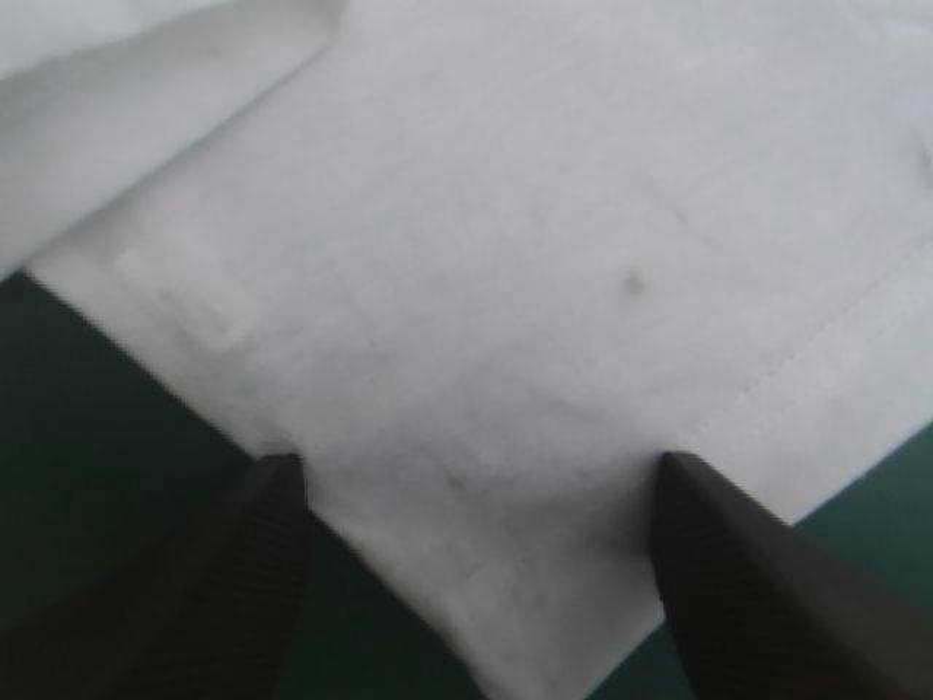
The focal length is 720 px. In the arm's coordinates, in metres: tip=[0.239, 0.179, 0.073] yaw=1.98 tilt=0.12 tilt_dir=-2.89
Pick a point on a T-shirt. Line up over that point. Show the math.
T-shirt: at (509, 363)
Where the gripper would land: (473, 505)
Gap right in the picture: about 0.004 m
Gap up in the picture: about 0.025 m
Picture right, in the arm's axes = (cos(yaw), sin(yaw)) = (cos(1.98), sin(1.98)) = (-0.398, 0.917)
Picture up, in the arm's axes = (-sin(yaw), cos(yaw)) = (-0.917, -0.398)
Move = gap right * picture right + gap up * picture up = 0.004 * (-0.398, 0.917) + 0.025 * (-0.917, -0.398) = (-0.025, -0.006) m
New position = tip + move = (0.239, 0.179) + (-0.025, -0.006) = (0.214, 0.173) m
Length of the move = sqrt((-0.025)^2 + (-0.006)^2) = 0.026 m
Lined up before moving (within 0.02 m)? 0.026 >= 0.02, so no
